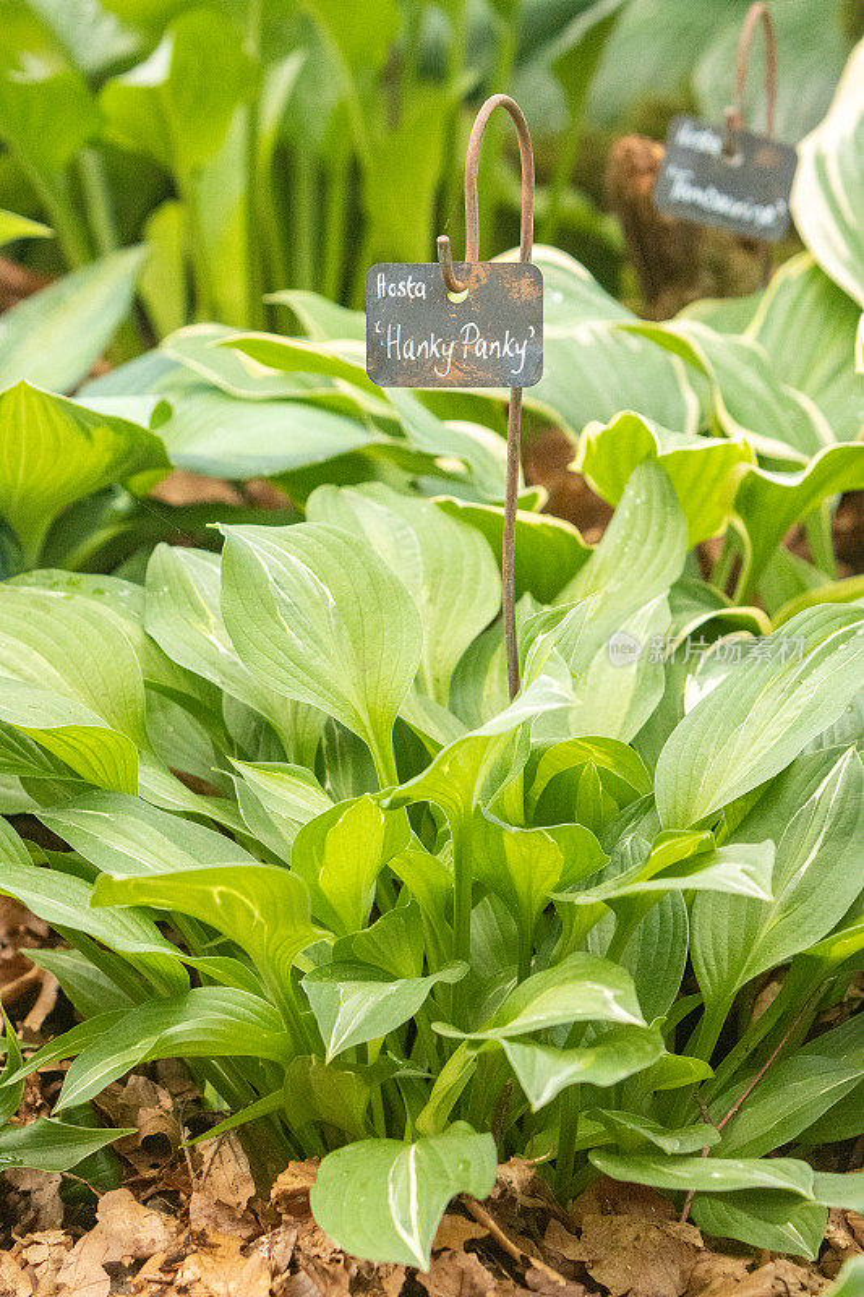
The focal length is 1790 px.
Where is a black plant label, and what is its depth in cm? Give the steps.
Location: (454, 325)
Endpoints: (367, 326), (542, 325)
Span in the image = √((542 − 367)² + (326 − 325)²) = 175 px
True span ≈ 7.7 cm
Depth = focal length × true span / span in the image = 1790 × 7.7 / 175 = 78.8 cm
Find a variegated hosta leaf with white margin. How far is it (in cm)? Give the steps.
Location: (378, 402)
Endpoints: (242, 334), (501, 470)
Span in the image = √((501 − 242)² + (470 − 334)²) = 293 px
True span ≈ 17.3 cm
Depth = focal length × true span / span in the image = 1790 × 17.3 / 293 = 105.7 cm
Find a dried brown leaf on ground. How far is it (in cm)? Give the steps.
Location: (222, 1189)
Endpoints: (218, 1140), (227, 1232)
Span in the image = √((227 − 218)² + (1232 − 1140)²) = 92 px
True span ≈ 4.0 cm
Depth = focal length × true span / span in the image = 1790 × 4.0 / 92 = 77.8 cm
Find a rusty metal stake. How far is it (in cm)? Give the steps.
Location: (516, 391)
Endpoints: (491, 99), (511, 697)
Span in the image = √((511 − 491)² + (697 − 99)²) = 598 px
True span ≈ 26.1 cm
Depth = focal length × true span / span in the image = 1790 × 26.1 / 598 = 78.1 cm
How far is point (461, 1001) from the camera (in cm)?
75.9
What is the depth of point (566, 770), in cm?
79.5
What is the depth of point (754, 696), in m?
0.774
